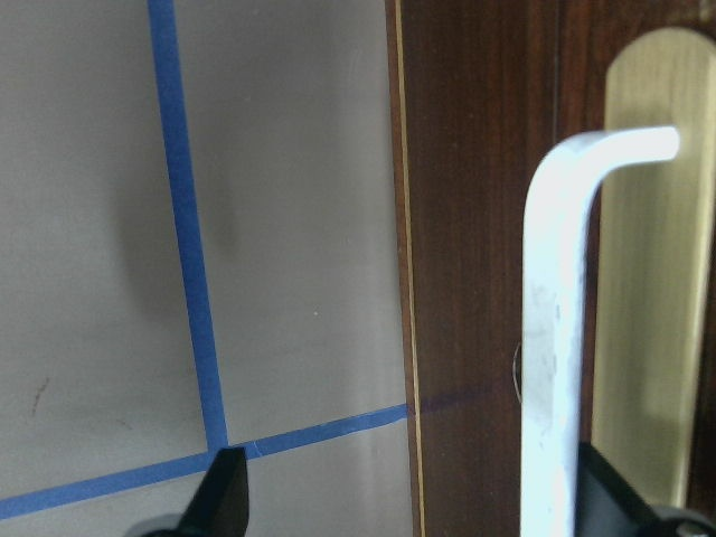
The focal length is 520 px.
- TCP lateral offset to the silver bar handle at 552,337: Right 3.0 centimeters.
